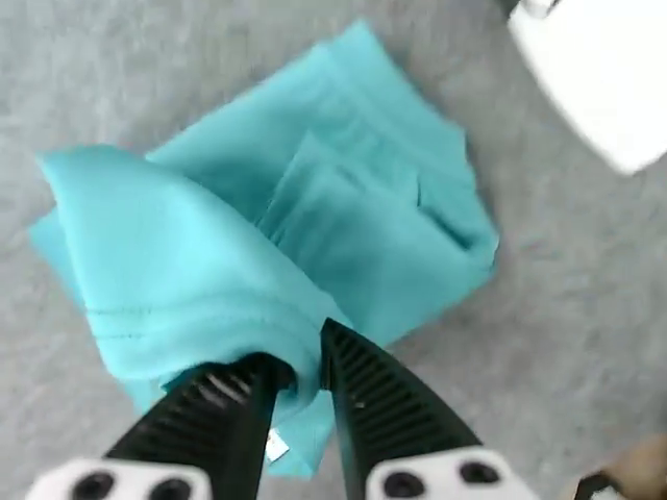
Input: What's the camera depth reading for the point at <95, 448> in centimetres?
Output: 23.5 cm
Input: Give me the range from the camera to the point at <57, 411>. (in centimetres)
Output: 23.2 cm
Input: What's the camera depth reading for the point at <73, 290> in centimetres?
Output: 22.1 cm
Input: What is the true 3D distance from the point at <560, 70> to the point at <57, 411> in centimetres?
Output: 27.5 cm
